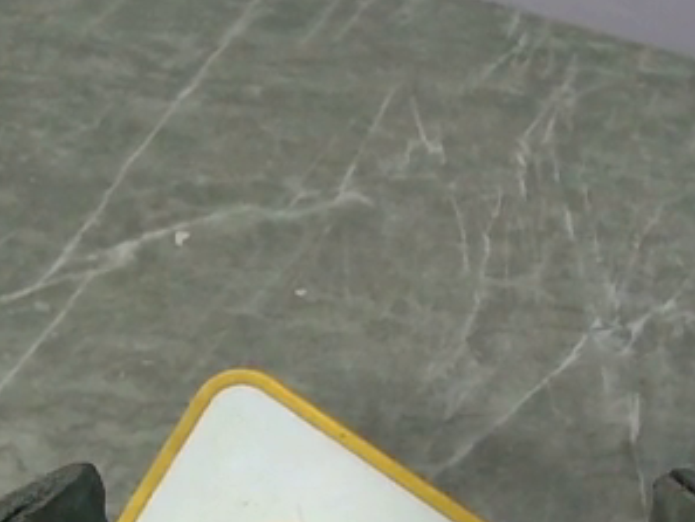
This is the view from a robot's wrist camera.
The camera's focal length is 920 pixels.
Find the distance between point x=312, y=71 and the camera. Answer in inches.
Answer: About 24.6in
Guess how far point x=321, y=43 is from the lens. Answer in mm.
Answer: About 640mm
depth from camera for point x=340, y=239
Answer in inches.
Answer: About 22.0in
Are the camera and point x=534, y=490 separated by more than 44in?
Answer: No
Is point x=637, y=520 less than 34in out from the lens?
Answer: Yes
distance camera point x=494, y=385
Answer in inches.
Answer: About 20.6in
